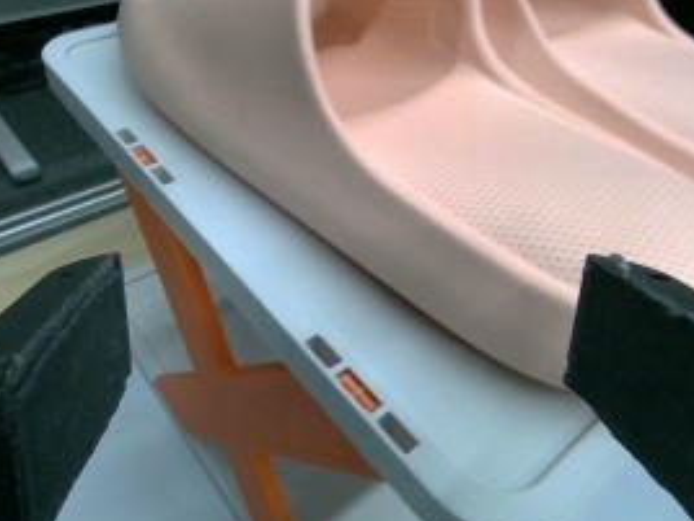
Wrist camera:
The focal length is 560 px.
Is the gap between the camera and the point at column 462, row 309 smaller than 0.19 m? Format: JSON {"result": true}
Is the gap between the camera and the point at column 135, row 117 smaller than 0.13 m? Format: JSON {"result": false}
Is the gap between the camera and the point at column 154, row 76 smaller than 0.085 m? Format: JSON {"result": false}
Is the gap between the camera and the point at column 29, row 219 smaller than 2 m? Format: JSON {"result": true}
